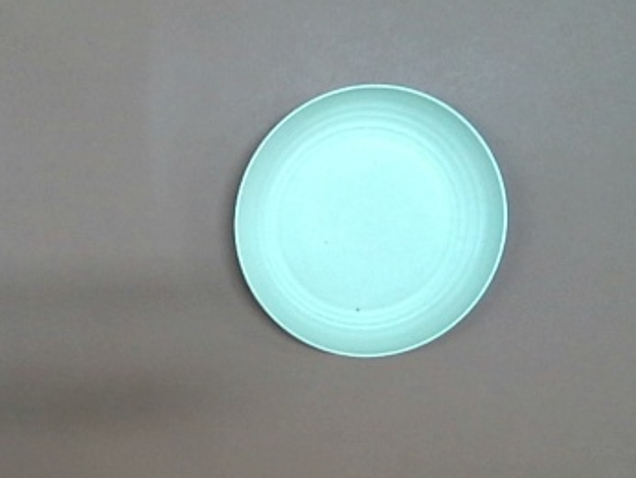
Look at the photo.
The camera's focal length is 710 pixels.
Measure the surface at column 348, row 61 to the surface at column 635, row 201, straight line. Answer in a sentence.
I get 27.0 centimetres.
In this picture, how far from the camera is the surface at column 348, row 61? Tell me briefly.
About 61.6 centimetres from the camera.
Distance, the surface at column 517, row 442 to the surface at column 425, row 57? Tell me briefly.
roughly 34.6 centimetres
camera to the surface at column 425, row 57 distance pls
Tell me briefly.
62.1 centimetres from the camera.
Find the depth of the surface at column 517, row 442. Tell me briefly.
65.4 centimetres, roughly.
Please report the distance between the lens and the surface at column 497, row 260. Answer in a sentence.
Its depth is about 61.6 centimetres.
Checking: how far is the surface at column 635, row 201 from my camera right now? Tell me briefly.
64.4 centimetres, roughly.
